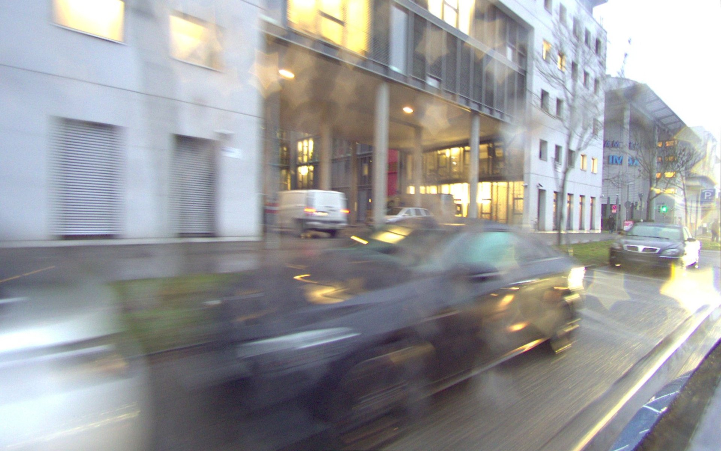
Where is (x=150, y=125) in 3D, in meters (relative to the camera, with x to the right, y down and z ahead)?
(-5.77, -2.58, 10.50)

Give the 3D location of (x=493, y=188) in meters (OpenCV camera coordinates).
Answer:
(10.96, -2.50, 29.69)

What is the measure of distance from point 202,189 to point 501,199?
24.5 m

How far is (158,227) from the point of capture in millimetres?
10660

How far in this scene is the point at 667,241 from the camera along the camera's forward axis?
10.3 meters

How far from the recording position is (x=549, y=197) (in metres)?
27.6

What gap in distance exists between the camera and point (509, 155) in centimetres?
2943

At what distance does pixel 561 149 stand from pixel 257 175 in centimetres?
2599

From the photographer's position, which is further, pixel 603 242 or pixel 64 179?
pixel 603 242

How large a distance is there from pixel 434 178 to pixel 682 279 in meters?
24.9

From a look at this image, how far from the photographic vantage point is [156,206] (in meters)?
10.6

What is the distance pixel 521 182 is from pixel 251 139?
2243cm

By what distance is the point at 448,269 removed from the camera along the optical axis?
5.16 metres

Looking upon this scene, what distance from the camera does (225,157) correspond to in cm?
1186

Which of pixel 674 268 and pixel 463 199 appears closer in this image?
pixel 674 268

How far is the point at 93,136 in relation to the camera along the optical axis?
9.81 metres

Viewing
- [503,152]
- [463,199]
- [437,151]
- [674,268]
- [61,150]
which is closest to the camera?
[61,150]

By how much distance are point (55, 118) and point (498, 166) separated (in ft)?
94.5

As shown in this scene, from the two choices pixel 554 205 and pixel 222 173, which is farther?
pixel 554 205

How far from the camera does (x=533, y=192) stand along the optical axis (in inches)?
1021

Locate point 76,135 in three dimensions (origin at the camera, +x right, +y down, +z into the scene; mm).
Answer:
(-7158, -2105, 9554)

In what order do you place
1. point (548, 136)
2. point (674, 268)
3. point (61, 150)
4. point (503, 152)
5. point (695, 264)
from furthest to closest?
point (503, 152)
point (548, 136)
point (695, 264)
point (674, 268)
point (61, 150)

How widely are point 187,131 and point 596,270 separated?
12.5 metres
